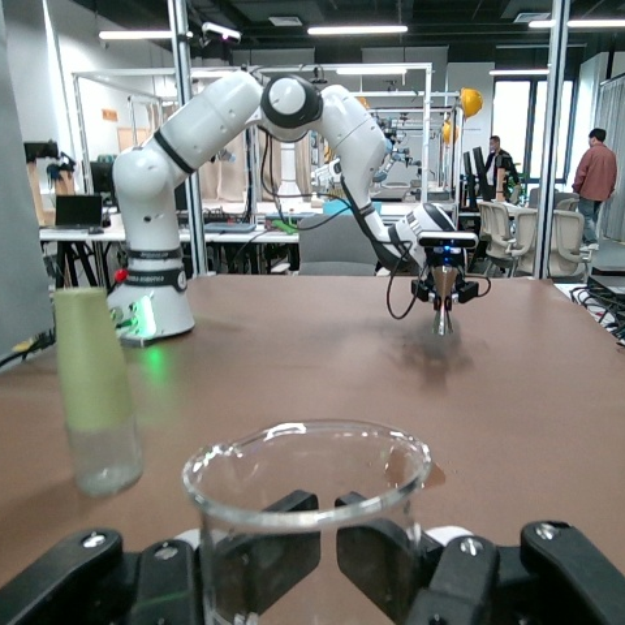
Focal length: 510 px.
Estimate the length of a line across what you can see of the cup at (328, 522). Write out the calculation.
Physical size ≈ 4.8 cm
Edge pixels: (202, 522), (417, 522)
Size in pixels = 417 - 202 = 215 px
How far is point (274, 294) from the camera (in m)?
1.470
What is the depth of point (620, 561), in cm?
47.2
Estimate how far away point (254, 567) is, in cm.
10.0
